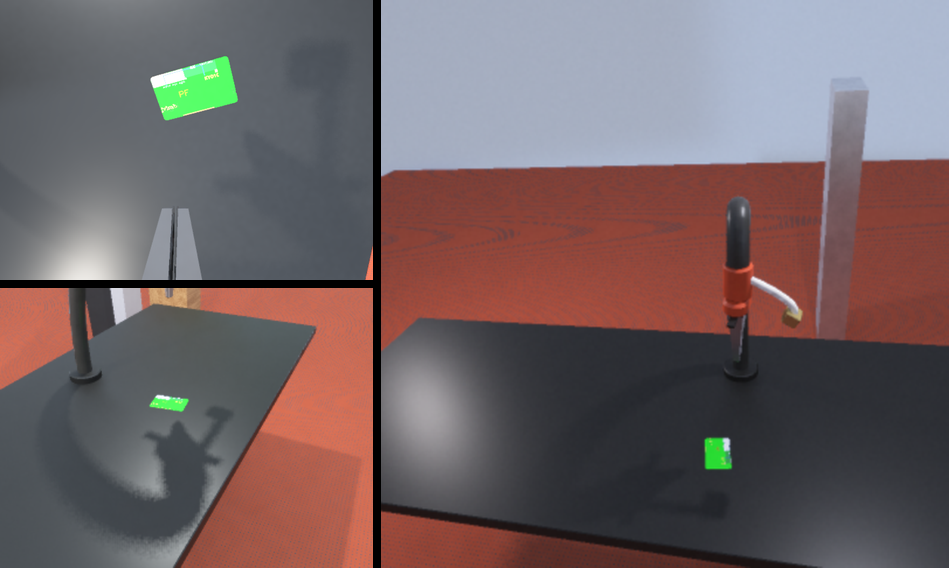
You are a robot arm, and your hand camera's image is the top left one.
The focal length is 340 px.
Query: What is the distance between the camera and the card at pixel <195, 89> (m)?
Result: 0.375 metres
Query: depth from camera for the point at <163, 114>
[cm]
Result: 39.1 centimetres
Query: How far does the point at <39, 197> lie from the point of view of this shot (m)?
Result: 0.452 metres
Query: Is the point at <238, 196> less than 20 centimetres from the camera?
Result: no
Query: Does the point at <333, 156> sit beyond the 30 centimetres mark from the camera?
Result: yes
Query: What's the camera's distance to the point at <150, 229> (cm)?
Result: 48.1 centimetres
